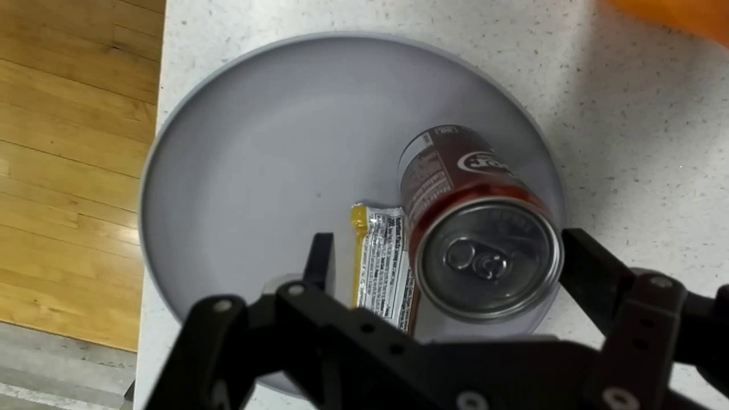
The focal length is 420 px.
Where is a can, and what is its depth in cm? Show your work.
Pixel: (484, 242)
Endpoints: (408, 247), (536, 196)
Size in pixels = √((536 - 408)² + (247 - 196)²) = 138 px
Real size ≈ 4.9 cm
Distance = focal length × real size / size in pixels = 420 × 4.9 / 138 = 14.9 cm
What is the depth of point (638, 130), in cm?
23.7
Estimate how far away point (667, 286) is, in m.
0.110
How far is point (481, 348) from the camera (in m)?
0.091
